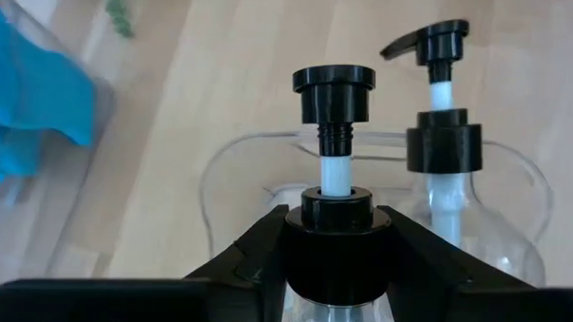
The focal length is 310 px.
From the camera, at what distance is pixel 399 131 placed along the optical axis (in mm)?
268

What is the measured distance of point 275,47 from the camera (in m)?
0.30

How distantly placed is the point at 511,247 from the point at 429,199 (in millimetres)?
164

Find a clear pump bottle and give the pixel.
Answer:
(333,135)

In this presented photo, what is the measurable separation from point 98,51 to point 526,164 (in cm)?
41.1

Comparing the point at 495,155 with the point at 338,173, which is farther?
the point at 495,155

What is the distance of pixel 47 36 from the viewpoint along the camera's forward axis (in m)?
0.32

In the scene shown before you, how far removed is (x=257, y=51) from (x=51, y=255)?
0.845 feet

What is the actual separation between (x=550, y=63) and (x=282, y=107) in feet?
0.80

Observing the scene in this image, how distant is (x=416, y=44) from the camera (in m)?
0.14

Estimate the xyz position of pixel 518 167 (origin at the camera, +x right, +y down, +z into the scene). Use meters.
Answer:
(0.197, 0.006, 0.252)

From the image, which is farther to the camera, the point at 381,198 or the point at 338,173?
the point at 381,198

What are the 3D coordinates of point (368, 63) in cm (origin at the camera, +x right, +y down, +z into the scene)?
(7.6, -9.1, 28.5)

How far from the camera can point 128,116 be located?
0.29 meters

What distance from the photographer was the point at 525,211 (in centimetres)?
24.4

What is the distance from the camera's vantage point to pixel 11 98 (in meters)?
0.20

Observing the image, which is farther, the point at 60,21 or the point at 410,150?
the point at 60,21

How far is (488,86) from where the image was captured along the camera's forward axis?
269 millimetres
